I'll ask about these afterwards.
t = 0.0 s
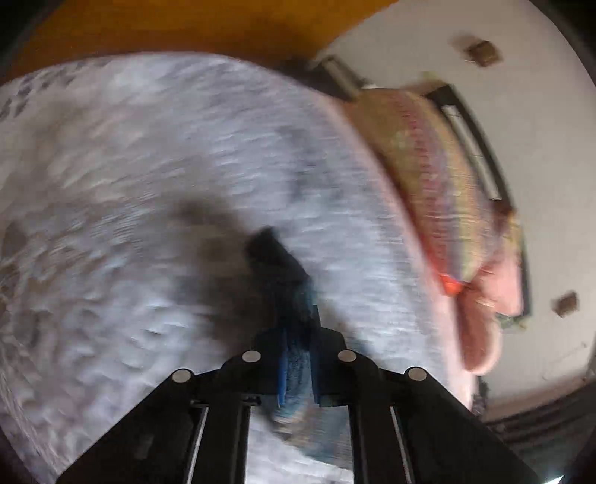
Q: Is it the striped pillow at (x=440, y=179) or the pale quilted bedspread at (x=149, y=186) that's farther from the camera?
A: the striped pillow
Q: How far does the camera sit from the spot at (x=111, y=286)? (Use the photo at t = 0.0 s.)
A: roughly 10.5 cm
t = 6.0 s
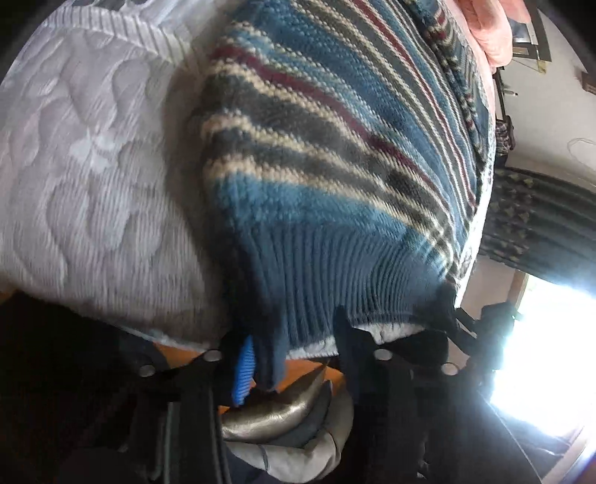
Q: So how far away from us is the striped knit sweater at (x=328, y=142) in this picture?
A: roughly 11.9 cm
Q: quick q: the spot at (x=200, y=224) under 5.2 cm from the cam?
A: no
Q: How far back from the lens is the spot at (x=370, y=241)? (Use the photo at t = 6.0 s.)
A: roughly 16.4 cm
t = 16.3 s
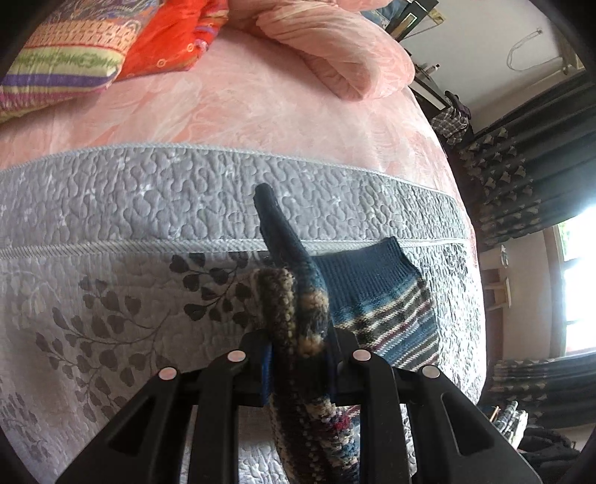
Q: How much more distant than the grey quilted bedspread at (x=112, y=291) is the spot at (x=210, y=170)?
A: roughly 9.3 cm
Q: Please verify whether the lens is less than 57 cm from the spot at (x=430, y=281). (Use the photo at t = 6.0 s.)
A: yes
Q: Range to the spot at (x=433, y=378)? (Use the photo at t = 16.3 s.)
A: roughly 5.9 cm
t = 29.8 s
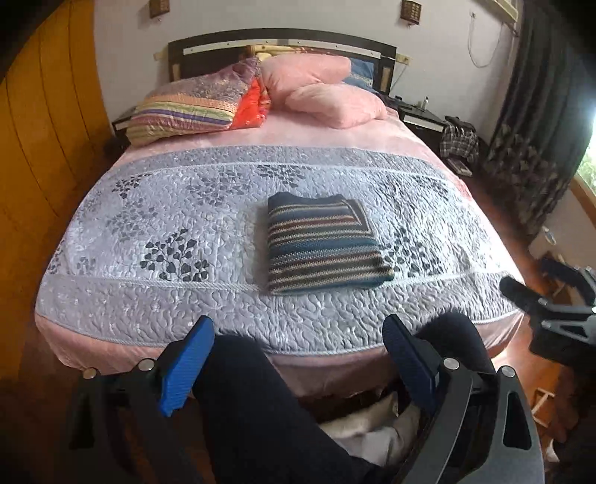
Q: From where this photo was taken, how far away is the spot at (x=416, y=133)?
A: roughly 157.9 cm
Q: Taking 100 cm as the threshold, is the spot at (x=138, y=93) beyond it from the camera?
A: yes
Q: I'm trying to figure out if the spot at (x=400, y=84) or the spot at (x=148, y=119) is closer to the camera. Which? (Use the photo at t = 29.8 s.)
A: the spot at (x=148, y=119)
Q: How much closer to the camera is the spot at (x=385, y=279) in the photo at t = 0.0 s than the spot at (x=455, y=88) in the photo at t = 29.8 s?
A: 106.0 cm
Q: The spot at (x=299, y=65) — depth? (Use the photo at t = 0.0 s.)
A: roughly 134.8 cm
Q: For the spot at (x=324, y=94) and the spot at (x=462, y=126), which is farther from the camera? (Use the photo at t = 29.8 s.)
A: the spot at (x=462, y=126)
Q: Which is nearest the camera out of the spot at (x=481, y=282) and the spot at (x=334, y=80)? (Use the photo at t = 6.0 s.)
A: the spot at (x=334, y=80)
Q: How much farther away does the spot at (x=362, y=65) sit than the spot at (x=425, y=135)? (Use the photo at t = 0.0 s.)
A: roughly 80.3 cm
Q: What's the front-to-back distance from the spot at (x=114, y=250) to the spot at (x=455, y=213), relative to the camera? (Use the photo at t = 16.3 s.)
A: roughly 40.3 cm
